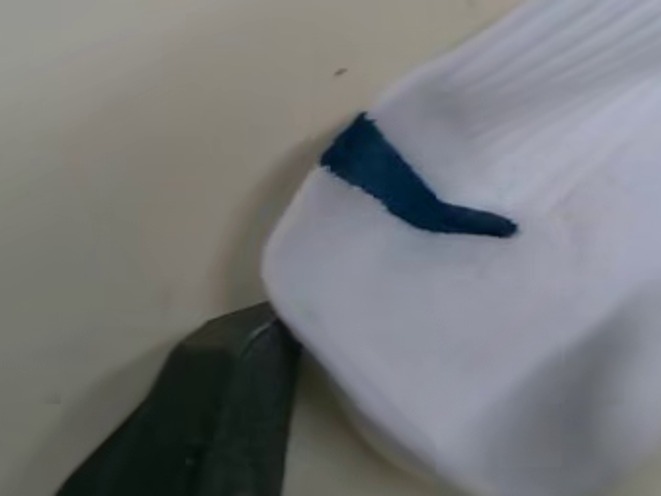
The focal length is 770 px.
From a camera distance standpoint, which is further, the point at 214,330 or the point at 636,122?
the point at 636,122

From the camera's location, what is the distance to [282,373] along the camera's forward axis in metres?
0.084

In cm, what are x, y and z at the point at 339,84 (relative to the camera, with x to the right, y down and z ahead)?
(0.2, -2.9, 13.6)

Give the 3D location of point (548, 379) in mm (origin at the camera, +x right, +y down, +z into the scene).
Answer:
(29, 18, 100)

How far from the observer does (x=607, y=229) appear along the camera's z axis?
10.9cm

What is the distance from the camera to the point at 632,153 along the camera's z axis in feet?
0.378

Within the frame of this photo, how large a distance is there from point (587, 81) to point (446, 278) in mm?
42

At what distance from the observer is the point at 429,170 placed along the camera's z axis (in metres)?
0.104

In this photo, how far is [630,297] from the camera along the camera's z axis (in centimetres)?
10.7

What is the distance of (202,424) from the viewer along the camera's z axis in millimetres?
67

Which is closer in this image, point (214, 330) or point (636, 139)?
point (214, 330)

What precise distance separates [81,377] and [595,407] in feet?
0.229

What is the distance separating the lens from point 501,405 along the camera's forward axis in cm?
9.7

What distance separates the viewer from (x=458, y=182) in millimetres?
104

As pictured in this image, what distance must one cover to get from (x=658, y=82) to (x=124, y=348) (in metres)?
0.094

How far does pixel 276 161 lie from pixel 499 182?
0.038 meters

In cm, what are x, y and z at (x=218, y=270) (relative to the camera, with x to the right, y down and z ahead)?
(-1.6, 0.3, 11.5)

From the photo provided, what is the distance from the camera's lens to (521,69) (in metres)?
0.111

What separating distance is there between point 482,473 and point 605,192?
0.046 metres
